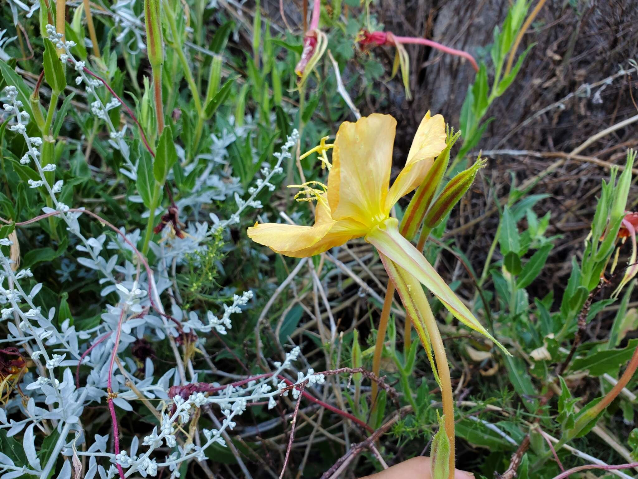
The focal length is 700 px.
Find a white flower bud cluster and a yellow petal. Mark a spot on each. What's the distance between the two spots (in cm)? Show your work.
White flower bud cluster: at (260, 183), depth ~ 23.7 cm
Yellow petal: at (361, 168), depth ~ 16.4 cm
Difference in the image plane ~ 3.0 cm
Depth difference = 23.7 - 16.4 = 7.3 cm
Total distance = sqrt(difference in the image plane**2 + depth difference**2) = sqrt(3.0**2 + 7.3**2) = 7.9 cm
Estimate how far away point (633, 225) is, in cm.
23.0
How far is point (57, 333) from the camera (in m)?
0.20
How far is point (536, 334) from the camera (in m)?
0.25
